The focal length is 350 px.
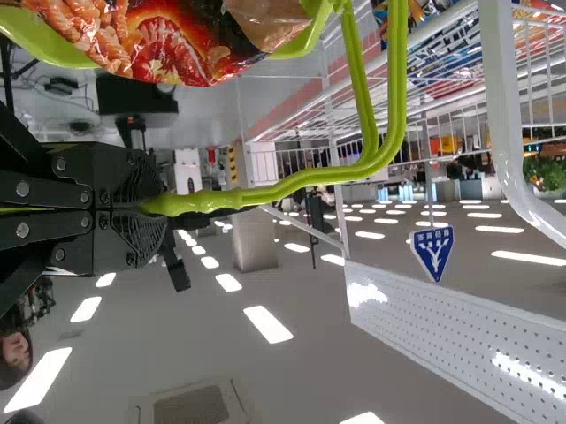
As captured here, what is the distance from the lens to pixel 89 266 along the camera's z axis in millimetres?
152
